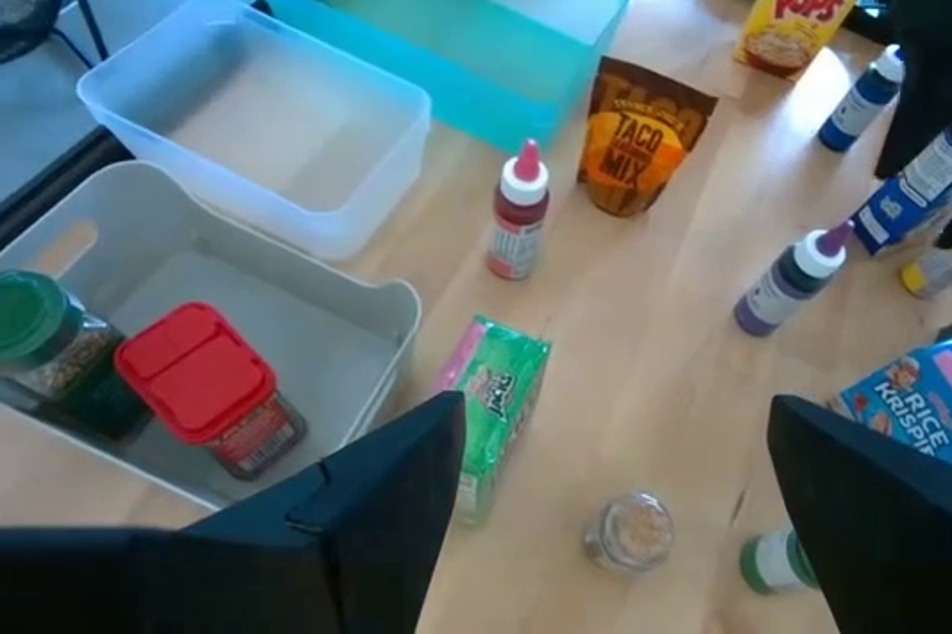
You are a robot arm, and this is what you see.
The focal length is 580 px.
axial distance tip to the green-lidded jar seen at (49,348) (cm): 12.4
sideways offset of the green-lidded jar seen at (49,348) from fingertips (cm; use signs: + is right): -22.6
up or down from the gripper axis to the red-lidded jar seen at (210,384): down
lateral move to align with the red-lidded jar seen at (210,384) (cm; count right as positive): -17.4
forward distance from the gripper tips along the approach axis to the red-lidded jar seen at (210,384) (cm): 14.3
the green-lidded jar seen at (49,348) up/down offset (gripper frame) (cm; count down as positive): 3.9
